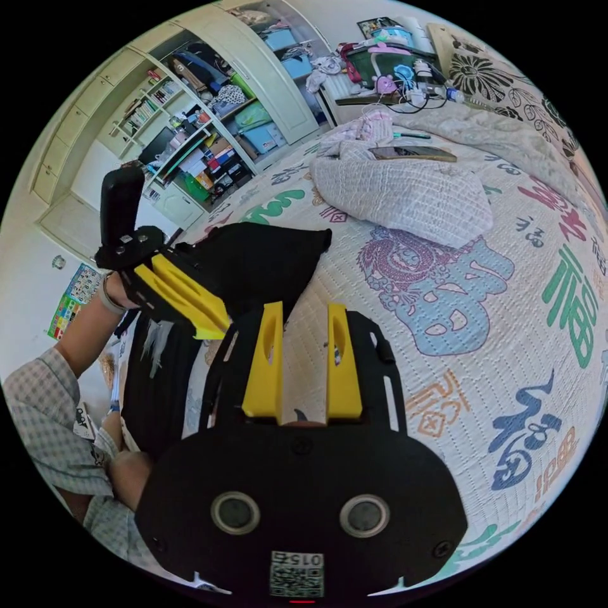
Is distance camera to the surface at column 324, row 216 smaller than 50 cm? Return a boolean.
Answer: true
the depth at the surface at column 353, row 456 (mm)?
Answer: 41 mm
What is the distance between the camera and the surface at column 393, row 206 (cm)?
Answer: 14.9 cm
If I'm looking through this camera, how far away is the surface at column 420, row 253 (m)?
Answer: 0.167 m
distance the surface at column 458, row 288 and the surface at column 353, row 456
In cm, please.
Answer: 18.0 cm
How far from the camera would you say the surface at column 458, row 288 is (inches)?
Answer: 5.3 in
